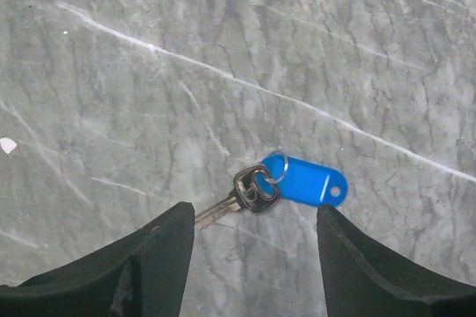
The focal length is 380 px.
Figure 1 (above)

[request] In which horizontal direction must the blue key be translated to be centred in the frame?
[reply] Left
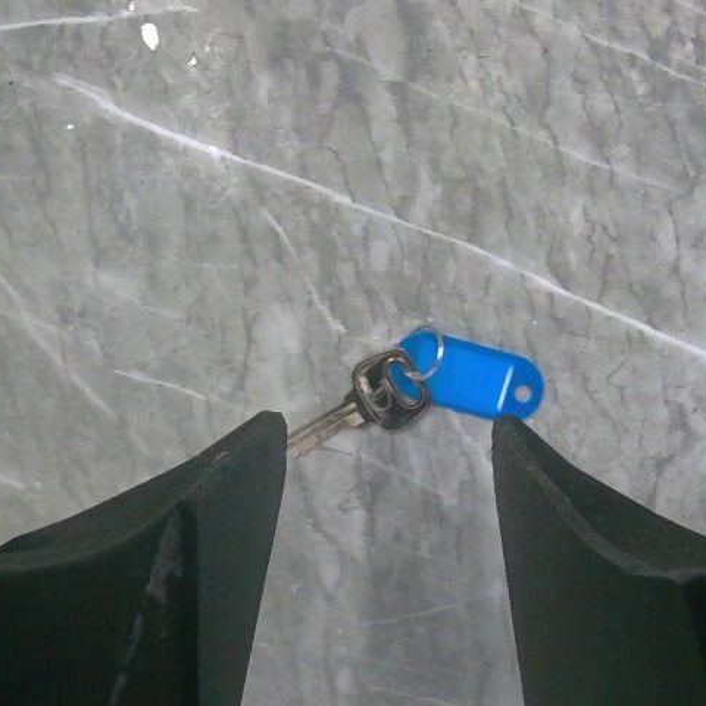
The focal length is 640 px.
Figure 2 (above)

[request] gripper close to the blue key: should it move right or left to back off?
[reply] Left
